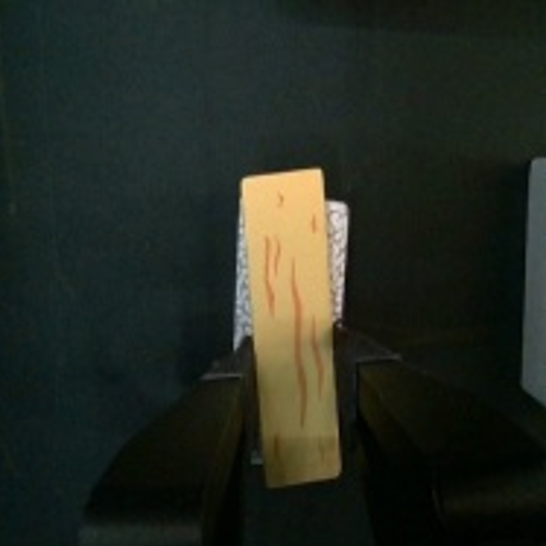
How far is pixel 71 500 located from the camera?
0.570ft

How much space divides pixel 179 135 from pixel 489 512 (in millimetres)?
128

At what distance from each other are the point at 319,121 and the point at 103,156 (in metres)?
0.075

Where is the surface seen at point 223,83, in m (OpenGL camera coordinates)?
(-0.017, 0.049, -0.157)

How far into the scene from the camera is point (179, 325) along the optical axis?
0.167m

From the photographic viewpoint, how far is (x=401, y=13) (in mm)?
157

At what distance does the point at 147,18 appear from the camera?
15.4cm

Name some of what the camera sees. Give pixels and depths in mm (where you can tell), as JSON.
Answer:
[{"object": "tabletop", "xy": [59, 200], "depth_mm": 160}, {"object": "egg sushi", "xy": [293, 325]}]

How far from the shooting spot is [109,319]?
6.52 inches

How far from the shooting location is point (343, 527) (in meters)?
0.181

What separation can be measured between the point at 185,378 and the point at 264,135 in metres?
0.071

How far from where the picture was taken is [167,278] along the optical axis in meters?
0.164

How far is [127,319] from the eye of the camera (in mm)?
166

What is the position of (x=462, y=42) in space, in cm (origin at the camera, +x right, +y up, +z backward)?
(6.7, 6.1, -15.8)

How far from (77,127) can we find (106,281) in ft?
0.134
